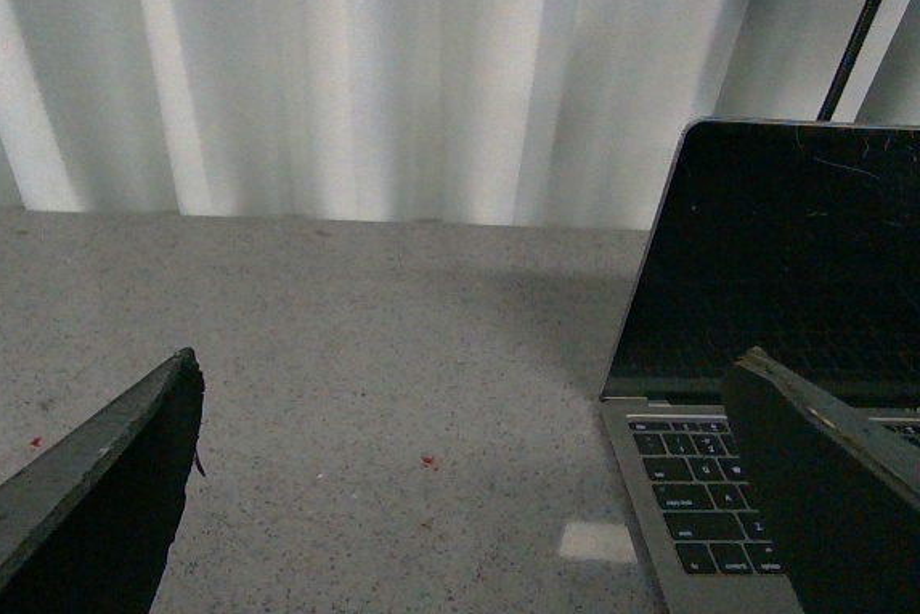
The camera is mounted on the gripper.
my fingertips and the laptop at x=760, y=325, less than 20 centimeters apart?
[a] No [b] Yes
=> a
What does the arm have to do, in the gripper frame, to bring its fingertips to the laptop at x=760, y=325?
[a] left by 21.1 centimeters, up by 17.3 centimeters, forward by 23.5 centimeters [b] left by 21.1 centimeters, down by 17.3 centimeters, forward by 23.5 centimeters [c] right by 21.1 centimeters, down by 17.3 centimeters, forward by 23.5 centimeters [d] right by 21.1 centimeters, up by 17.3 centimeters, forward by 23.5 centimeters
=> c
